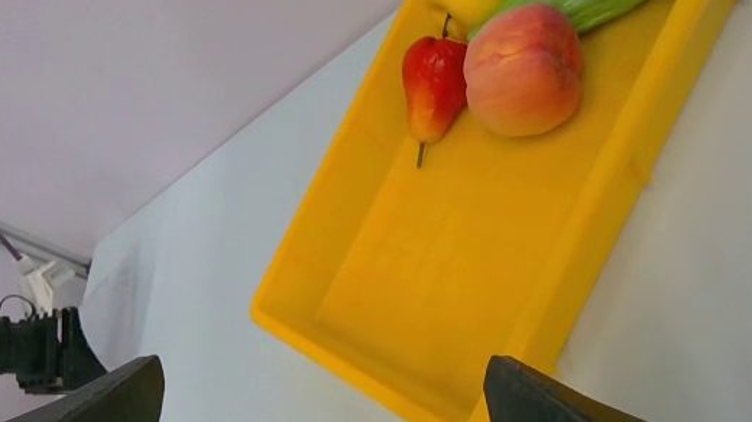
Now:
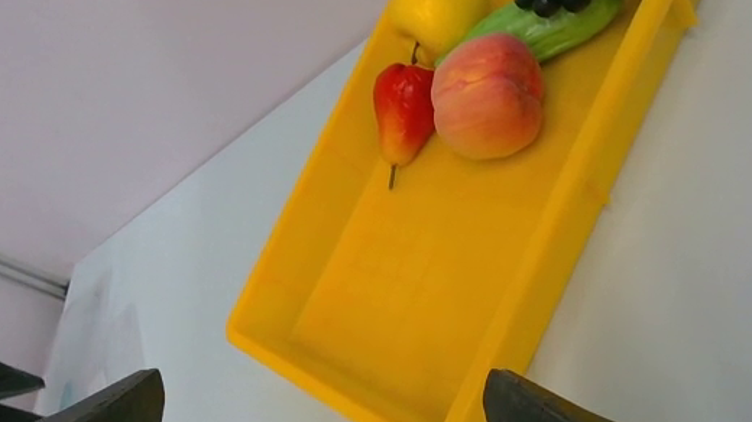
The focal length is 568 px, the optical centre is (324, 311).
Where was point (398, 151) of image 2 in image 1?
[427, 127]
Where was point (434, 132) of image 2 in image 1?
[465, 108]
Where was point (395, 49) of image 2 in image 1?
[425, 22]
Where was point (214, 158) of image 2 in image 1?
[237, 136]
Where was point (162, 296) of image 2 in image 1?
[185, 276]
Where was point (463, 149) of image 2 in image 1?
[496, 126]
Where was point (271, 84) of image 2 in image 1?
[295, 60]
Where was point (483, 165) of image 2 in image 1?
[516, 142]
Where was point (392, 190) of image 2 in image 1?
[420, 168]
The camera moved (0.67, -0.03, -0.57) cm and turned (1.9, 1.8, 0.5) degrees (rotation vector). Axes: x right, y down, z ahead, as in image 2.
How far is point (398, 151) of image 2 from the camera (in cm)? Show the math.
Match in image 1: (427, 127)
Lens distortion: small
Without the rotation = (427, 127) rotated by (-1.9, -1.8, -0.5) degrees = (406, 148)
Parallax in x = 406 − 398 = 8 px, too small to triangulate
Depth ≈ 47.1 cm
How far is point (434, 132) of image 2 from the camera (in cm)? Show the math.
Match in image 1: (465, 108)
Lens distortion: small
Without the rotation = (465, 108) rotated by (-1.9, -1.8, -0.5) degrees = (443, 129)
Parallax in x = 443 − 434 = 9 px, too small to triangulate
Depth ≈ 47.5 cm
